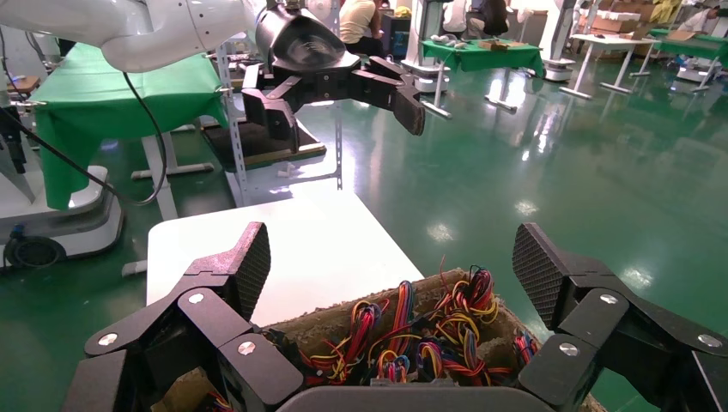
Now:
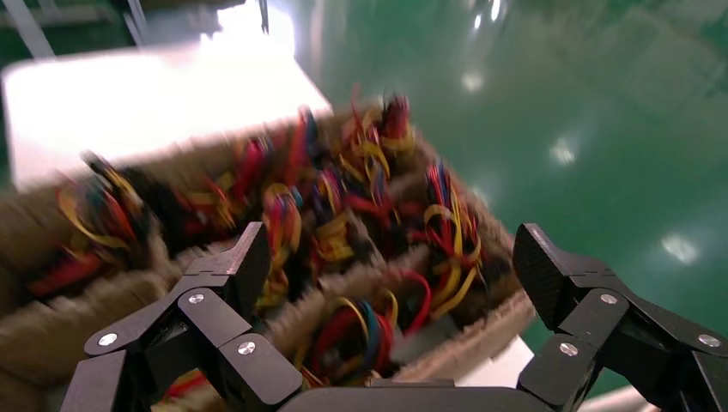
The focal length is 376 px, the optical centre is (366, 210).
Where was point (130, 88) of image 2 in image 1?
[237, 237]
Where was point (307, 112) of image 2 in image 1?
[407, 280]
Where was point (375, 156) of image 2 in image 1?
[466, 319]
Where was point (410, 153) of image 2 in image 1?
[495, 314]
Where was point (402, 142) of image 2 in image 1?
[487, 304]
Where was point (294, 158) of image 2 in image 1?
[397, 318]
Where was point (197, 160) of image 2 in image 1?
[320, 319]
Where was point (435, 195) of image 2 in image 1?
[524, 357]
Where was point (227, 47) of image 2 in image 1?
[314, 200]
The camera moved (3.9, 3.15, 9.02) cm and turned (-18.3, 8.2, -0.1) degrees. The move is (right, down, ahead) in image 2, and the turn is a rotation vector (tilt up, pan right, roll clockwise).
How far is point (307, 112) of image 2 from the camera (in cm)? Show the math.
In image 1: (407, 280)
Lens distortion: small
With the camera's turn undone = (407, 280) rotated by (18.3, -8.2, 0.1) degrees = (352, 159)
Shift in y = 159 − 112 = 47 px
Pixels from centre = 159 − 210 = -51 px
Depth = (focal length × move down − pixels from centre × move ahead) / shift = (376 × 3.15 − (-51) × 9.02) / 47 = (1184.4 − (-460.02)) / 47 = 1644.42 / 47 = 35.0 cm
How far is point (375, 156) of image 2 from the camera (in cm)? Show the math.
In image 1: (466, 319)
Lens distortion: small
With the camera's turn undone = (466, 319) rotated by (18.3, -8.2, 0.1) degrees = (407, 195)
Shift in y = 195 − 156 = 39 px
Pixels from centre = 195 − 210 = -15 px
Depth = (focal length × move down − pixels from centre × move ahead) / shift = (376 × 3.15 − (-15) × 9.02) / 39 = (1184.4 − (-135.3)) / 39 = 1319.7 / 39 = 33.8 cm
